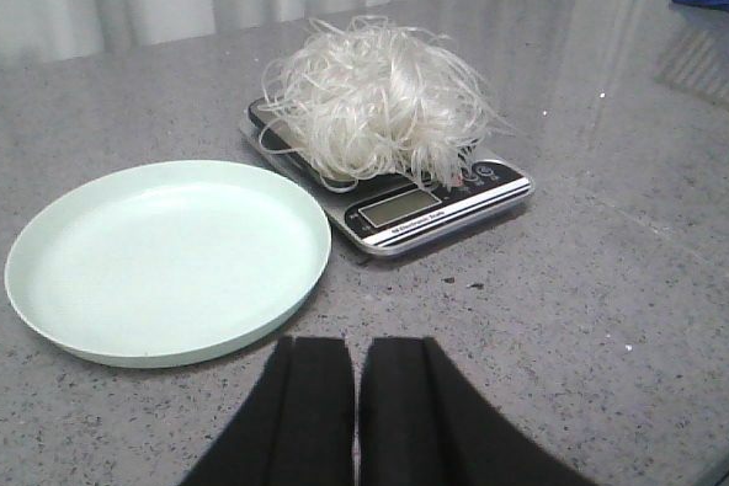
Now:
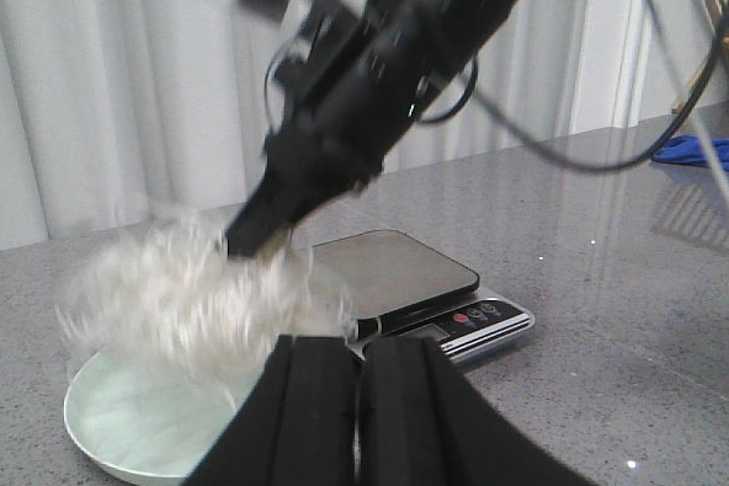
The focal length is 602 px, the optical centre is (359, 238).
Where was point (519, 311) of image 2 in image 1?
[518, 175]
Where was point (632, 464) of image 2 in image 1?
[629, 347]
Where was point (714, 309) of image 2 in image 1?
[728, 176]
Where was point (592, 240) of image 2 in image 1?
[601, 93]
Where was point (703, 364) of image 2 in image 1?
[711, 238]
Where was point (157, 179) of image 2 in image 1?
[109, 2]
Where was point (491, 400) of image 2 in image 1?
[483, 273]
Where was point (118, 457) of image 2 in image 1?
[71, 329]
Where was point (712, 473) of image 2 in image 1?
[713, 358]
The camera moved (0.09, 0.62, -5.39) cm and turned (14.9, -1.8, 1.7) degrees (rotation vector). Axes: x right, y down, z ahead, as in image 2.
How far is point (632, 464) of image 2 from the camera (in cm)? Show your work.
Match in image 1: (629, 347)
Lens distortion: small
Corrected for the turn = (629, 347) rotated by (-14.9, 1.8, -1.7) degrees = (683, 514)
Parallax in x = 683 - 632 = 51 px
Pixels from centre = 683 - 359 = 324 px
Depth = (focal length × move right - pixels from centre × move ahead) / parallax = (602 × 0.09 - 324 × (-5.39)) / 51 = (54.18 - (-1746.36)) / 51 = 1800.54 / 51 = 35.3 cm
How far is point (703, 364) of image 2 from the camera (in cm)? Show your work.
Match in image 1: (711, 238)
Lens distortion: small
Corrected for the turn = (711, 238) rotated by (-14.9, 1.8, -1.7) degrees = (751, 388)
Parallax in x = 751 - 703 = 48 px
Pixels from centre = 751 - 359 = 392 px
Depth = (focal length × move right - pixels from centre × move ahead) / parallax = (602 × 0.09 - 392 × (-5.39)) / 48 = (54.18 - (-2112.88)) / 48 = 2167.06 / 48 = 45.1 cm
